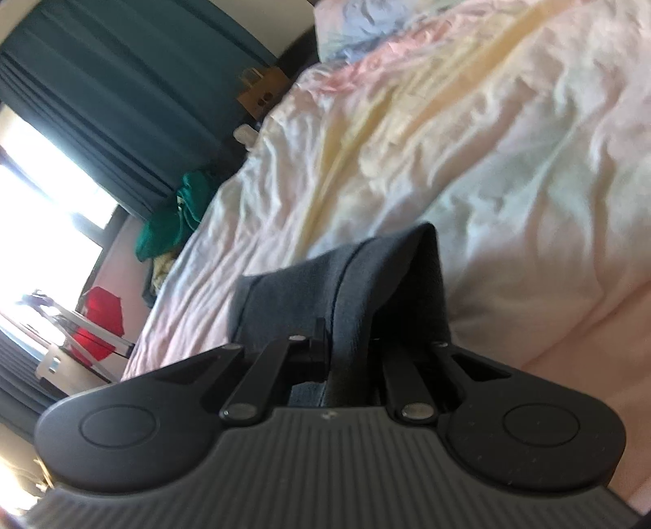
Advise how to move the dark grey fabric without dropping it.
Keep it firmly pinched while lifting

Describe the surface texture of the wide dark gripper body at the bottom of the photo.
Fine parallel ridges

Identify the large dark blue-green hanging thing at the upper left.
It is a curtain hanging beside the bright window.

Which lies at the greater depth: the spot at (x=261, y=90) or the spot at pixel (x=406, y=153)?
the spot at (x=261, y=90)

Could you tell me how far apart the spot at (x=261, y=90) and the spot at pixel (x=275, y=60) really are in m?
0.31 metres

which of the spot at pixel (x=361, y=12) and the spot at pixel (x=298, y=38) does the camera see from farther away
the spot at pixel (x=298, y=38)

